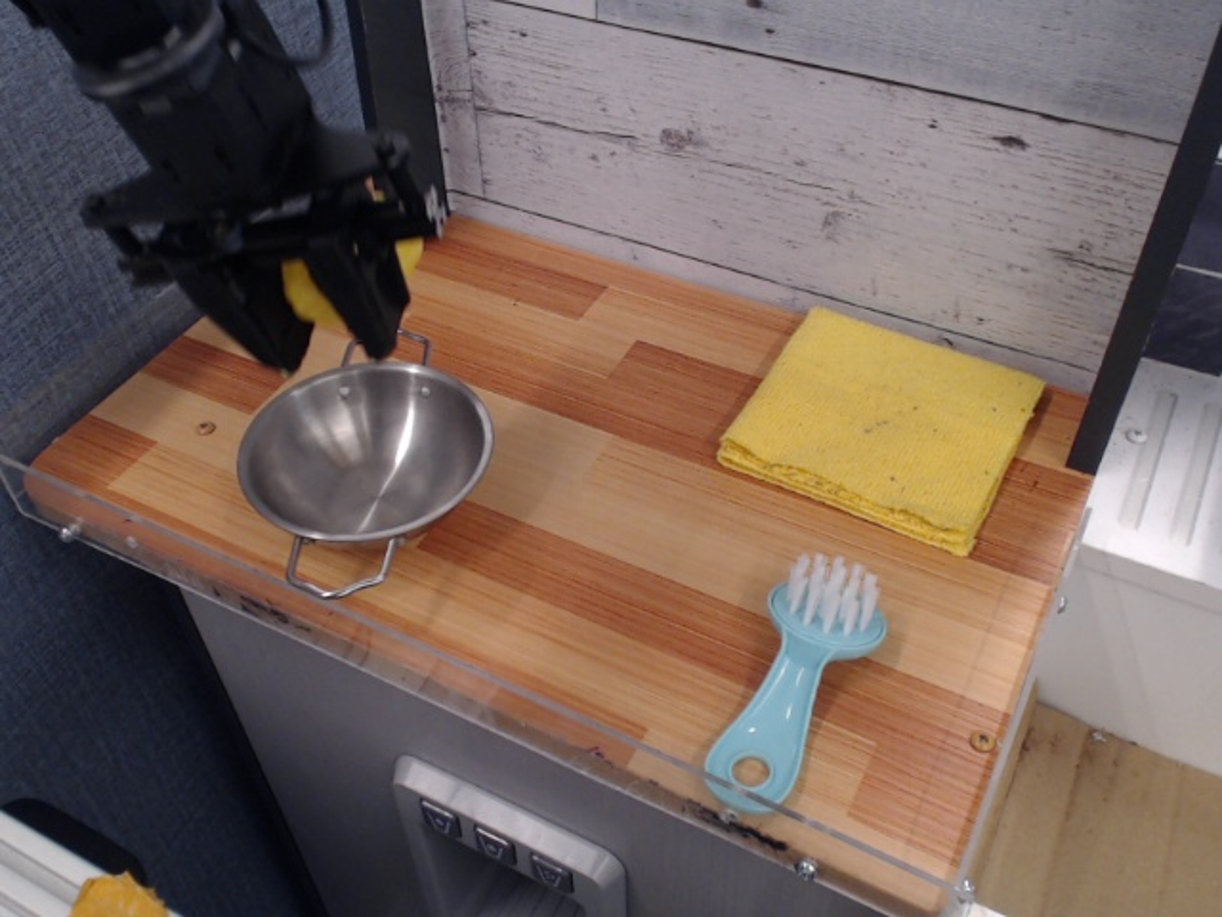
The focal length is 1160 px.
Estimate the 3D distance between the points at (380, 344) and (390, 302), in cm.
1.7
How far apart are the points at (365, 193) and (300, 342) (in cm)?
6.4
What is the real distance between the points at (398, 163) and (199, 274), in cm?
7.1
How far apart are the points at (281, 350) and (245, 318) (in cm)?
2.0
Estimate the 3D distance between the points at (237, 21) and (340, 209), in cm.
5.4
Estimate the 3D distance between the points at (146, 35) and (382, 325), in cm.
10.1
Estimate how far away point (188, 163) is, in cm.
30.5
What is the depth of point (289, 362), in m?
0.367
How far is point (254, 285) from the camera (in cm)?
35.7
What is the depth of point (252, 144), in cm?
30.6
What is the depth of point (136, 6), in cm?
27.2
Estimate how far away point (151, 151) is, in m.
0.303
